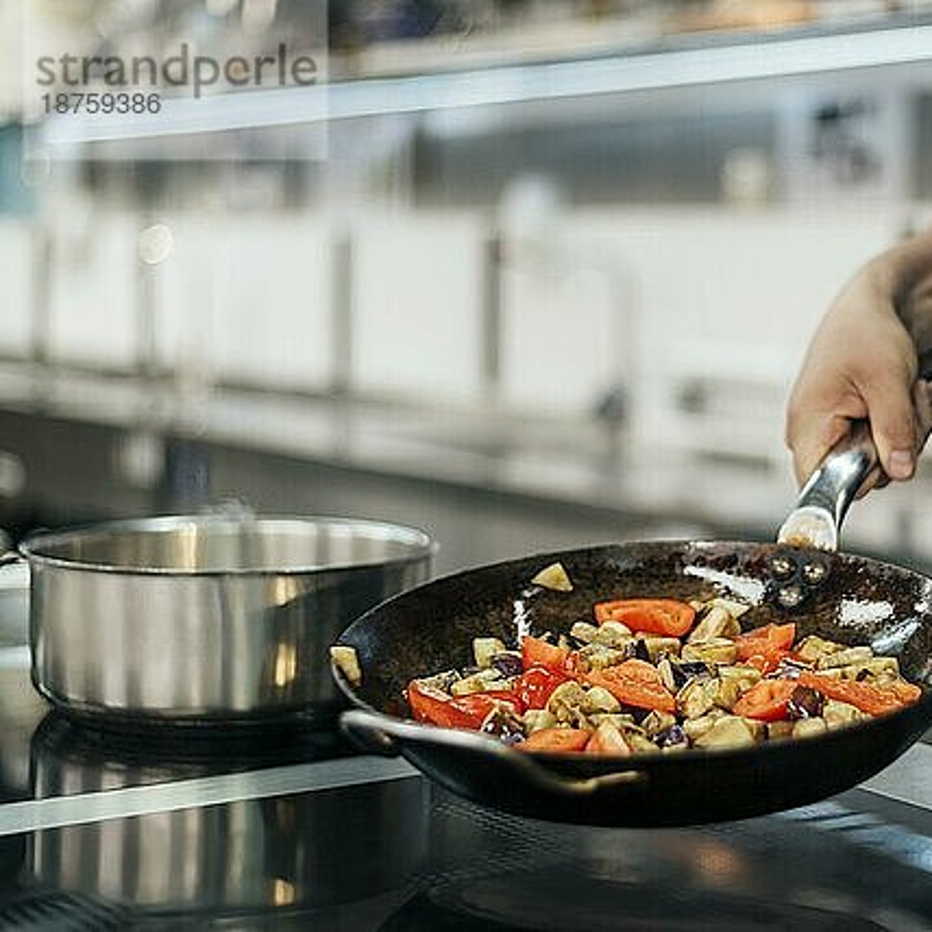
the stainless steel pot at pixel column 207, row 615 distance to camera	151 centimetres.
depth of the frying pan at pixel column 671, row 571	153 centimetres.
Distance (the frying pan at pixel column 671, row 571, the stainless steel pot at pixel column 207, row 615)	22 centimetres.
